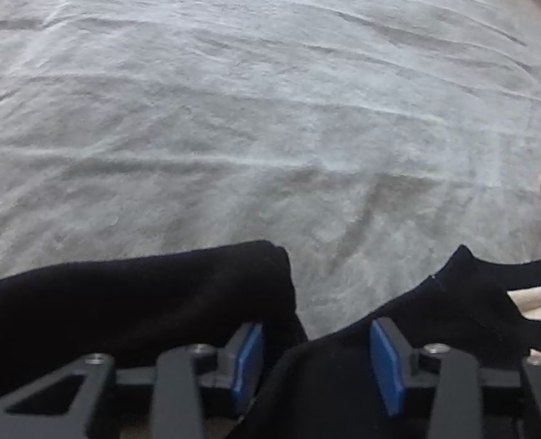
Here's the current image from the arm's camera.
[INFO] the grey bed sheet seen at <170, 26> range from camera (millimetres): 270
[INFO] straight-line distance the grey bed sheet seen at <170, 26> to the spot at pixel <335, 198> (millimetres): 152
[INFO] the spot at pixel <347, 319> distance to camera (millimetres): 182
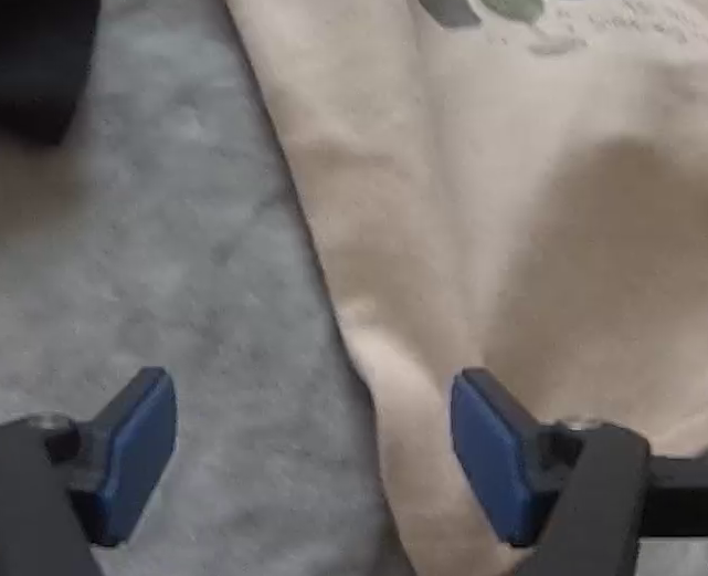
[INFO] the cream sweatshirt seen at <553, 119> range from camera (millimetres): 268
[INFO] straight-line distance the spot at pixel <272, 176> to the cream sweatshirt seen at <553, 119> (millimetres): 100
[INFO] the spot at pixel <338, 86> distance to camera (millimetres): 238
